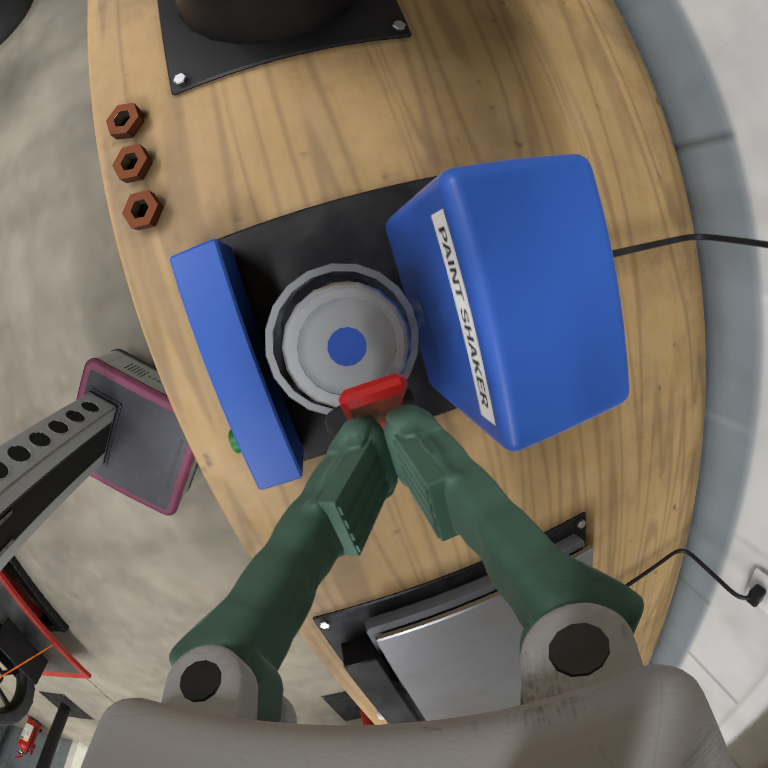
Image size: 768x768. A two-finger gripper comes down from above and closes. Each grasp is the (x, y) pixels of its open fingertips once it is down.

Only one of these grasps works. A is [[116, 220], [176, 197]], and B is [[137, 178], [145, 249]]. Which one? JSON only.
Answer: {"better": "A", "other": "blocked"}

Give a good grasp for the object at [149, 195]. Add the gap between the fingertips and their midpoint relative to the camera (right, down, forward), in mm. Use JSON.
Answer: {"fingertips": [[132, 241], [159, 182]], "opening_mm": 59, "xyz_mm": [-214, -155, 278]}

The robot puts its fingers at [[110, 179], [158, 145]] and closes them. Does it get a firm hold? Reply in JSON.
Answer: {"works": true}

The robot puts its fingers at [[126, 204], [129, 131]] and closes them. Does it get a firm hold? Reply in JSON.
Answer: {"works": false, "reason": "blocked"}

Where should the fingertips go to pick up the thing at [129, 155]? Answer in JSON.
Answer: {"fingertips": [[117, 191], [153, 139]]}

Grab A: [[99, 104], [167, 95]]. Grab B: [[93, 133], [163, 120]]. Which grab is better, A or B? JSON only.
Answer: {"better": "B", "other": "misses"}

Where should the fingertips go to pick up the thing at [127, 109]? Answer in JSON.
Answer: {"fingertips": [[107, 146], [148, 101]]}

